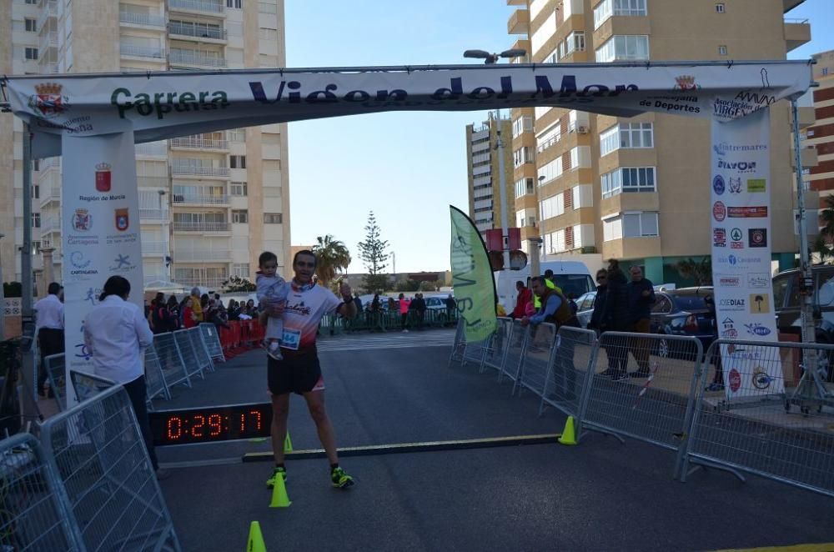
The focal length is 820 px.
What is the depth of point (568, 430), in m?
8.539
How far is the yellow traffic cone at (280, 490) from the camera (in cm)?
648.4
